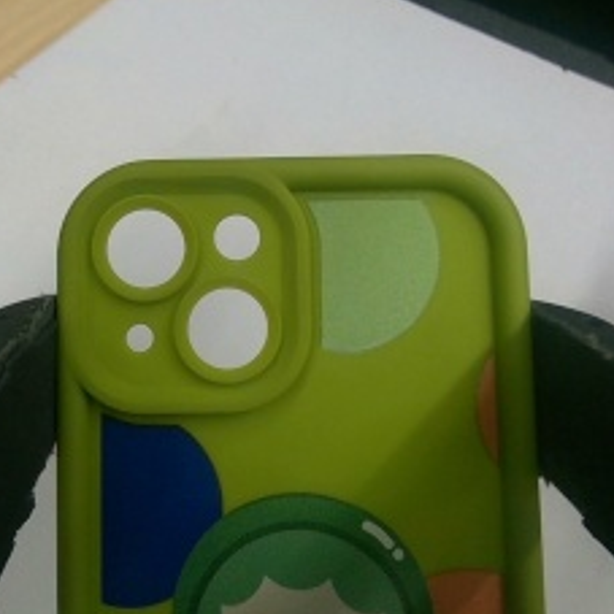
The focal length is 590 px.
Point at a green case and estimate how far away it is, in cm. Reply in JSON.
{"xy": [296, 447], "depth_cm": 8.3}
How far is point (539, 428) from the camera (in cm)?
8.4
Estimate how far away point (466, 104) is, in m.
0.33
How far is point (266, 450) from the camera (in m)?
0.08
